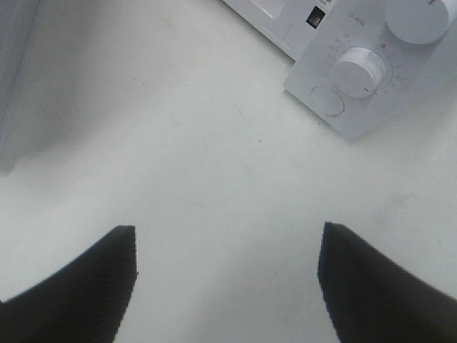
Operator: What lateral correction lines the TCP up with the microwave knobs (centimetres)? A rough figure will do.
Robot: right 10 cm
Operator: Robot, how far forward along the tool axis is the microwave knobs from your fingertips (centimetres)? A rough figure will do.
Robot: 18 cm
